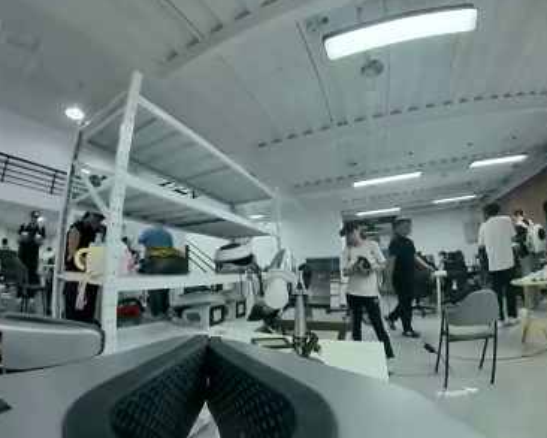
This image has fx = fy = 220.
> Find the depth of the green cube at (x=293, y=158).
I don't see a green cube.
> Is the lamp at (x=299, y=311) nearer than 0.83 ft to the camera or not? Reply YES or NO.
NO
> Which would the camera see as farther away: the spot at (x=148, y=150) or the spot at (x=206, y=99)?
The spot at (x=206, y=99)
